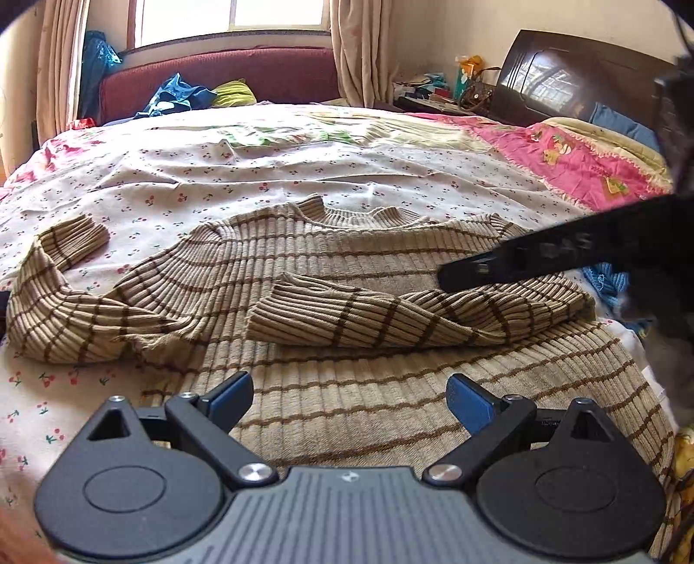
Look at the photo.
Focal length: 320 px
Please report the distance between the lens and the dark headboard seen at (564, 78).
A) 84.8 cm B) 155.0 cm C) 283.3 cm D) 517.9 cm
A) 84.8 cm
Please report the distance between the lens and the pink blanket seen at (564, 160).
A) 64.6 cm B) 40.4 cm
A) 64.6 cm
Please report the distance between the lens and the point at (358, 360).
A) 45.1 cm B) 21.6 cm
B) 21.6 cm
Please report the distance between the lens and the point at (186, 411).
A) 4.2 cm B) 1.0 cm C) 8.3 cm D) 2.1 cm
C) 8.3 cm
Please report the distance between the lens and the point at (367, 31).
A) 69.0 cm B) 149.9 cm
B) 149.9 cm
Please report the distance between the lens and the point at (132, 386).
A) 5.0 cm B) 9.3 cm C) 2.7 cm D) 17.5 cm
D) 17.5 cm
